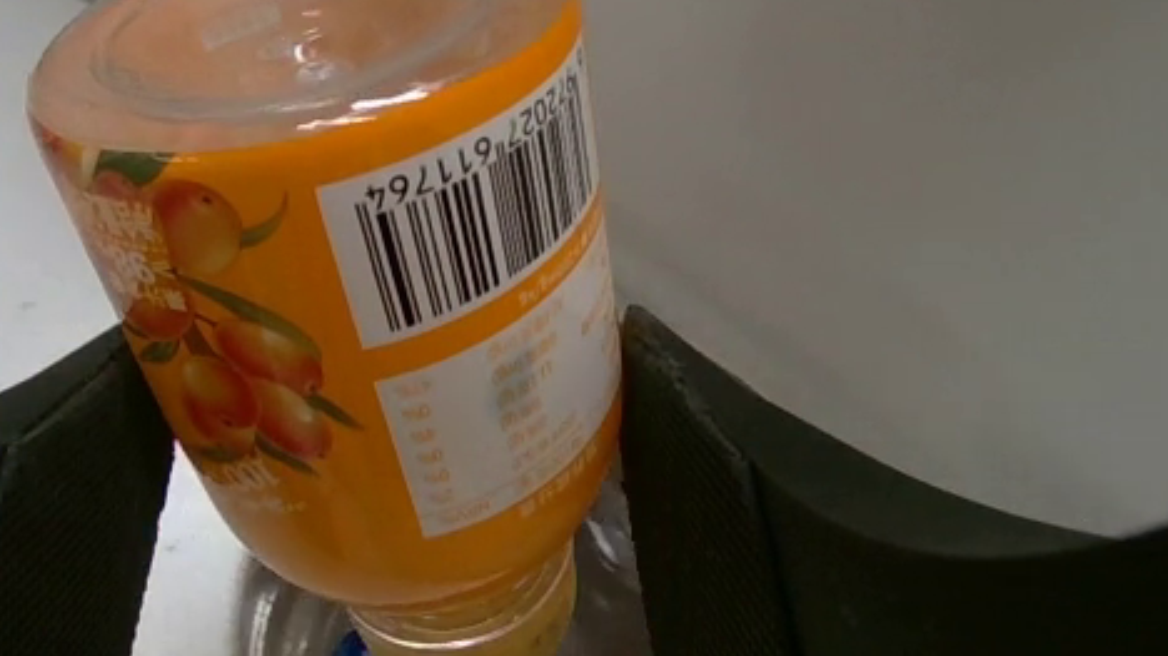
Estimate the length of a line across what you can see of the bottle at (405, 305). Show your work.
Physical size ≈ 5.3 cm
Edges: (128, 338), (609, 282)
Apparent size = √((609 − 128)² + (338 − 282)²) = 484 px
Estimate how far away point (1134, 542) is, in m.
0.041
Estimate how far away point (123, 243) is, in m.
0.093
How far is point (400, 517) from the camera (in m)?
0.107
